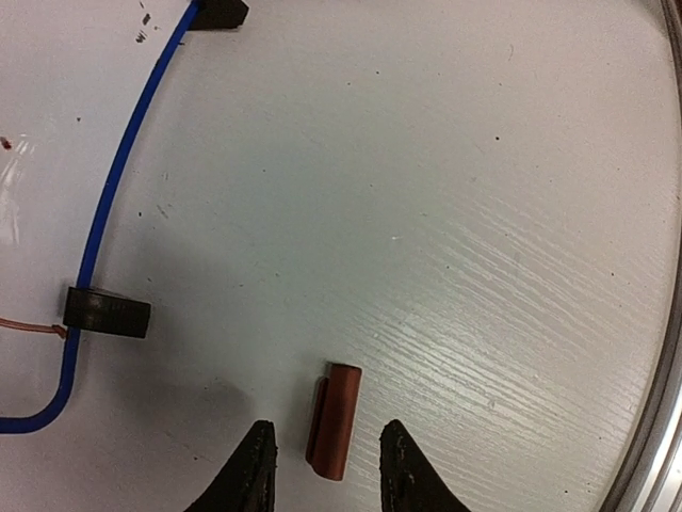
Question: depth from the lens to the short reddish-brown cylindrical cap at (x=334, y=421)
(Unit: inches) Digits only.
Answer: 4.7

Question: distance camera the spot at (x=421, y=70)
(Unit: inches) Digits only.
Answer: 6.4

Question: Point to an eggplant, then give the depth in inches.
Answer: no eggplant visible

